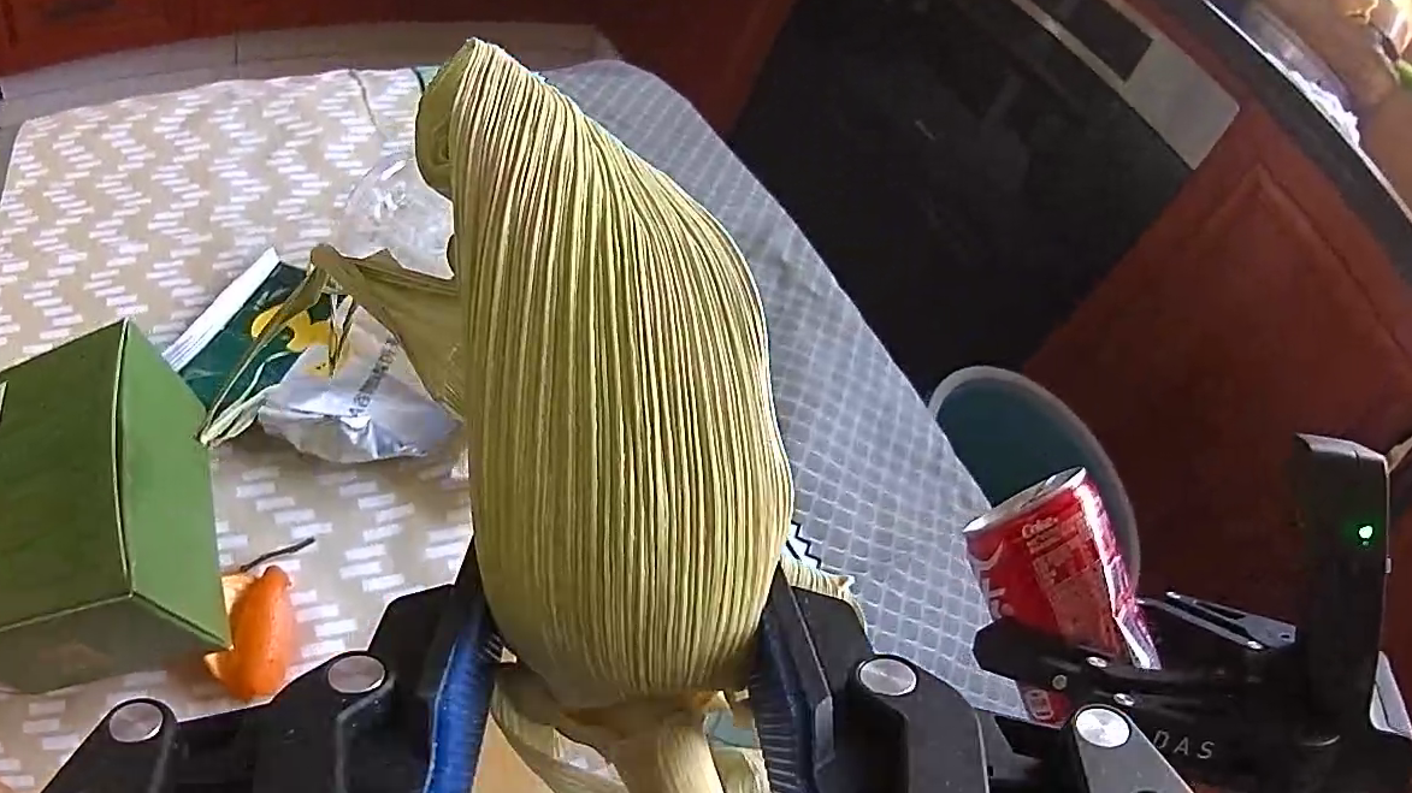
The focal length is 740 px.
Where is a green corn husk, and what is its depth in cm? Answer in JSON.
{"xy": [614, 392], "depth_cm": 9.0}
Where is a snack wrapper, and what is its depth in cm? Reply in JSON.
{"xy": [349, 380], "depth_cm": 30.9}
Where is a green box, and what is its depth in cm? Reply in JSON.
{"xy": [60, 513], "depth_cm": 15.9}
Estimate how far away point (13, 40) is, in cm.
87.0
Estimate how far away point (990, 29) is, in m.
0.716
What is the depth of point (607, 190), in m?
0.102
